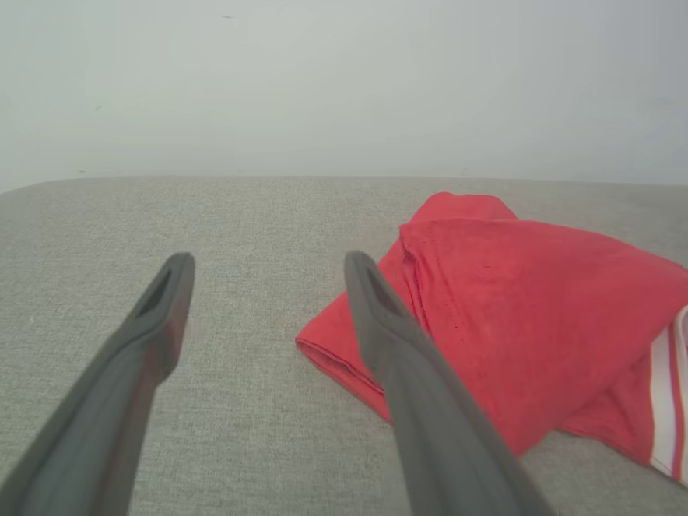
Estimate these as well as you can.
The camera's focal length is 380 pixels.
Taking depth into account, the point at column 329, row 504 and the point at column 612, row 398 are 0.15 m apart.
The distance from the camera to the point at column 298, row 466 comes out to 0.18 m.
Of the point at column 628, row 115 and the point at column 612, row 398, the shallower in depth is the point at column 612, row 398.
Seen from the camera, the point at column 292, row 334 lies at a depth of 0.24 m.
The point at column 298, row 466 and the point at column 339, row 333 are 0.07 m apart.
